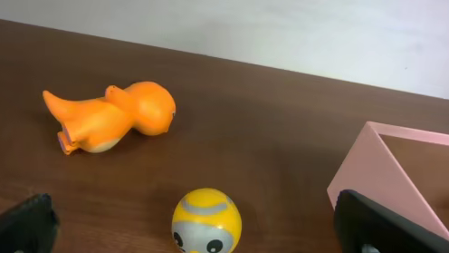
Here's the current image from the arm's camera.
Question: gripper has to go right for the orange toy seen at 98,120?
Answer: No.

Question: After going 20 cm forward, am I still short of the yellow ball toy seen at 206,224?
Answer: No.

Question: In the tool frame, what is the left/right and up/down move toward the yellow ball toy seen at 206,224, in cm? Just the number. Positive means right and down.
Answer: [+0.7, +11.0]

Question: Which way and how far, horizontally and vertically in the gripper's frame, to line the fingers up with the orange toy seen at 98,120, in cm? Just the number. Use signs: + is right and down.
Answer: [-10.4, +7.8]

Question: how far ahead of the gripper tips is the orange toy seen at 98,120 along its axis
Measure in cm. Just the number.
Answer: 19.6

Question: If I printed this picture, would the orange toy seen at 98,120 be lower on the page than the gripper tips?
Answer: No.

